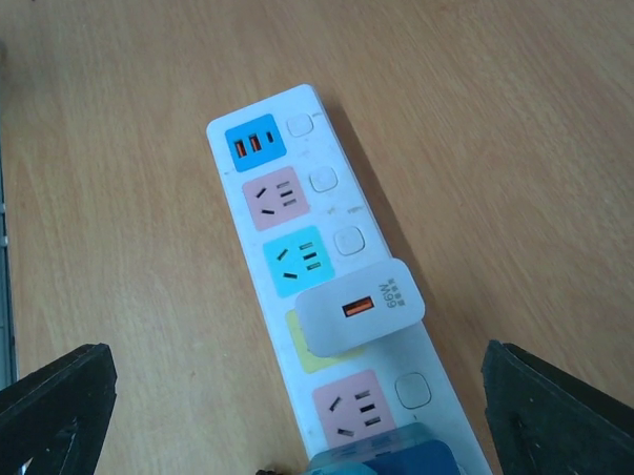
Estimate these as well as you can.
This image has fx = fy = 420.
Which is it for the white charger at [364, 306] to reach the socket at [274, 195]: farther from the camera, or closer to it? farther
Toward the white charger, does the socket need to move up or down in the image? down
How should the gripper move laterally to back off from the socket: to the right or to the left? right
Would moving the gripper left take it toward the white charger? no
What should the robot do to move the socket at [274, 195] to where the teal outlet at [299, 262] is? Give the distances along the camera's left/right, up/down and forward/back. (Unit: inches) right 0.6 in, down 1.5 in, back 0.7 in
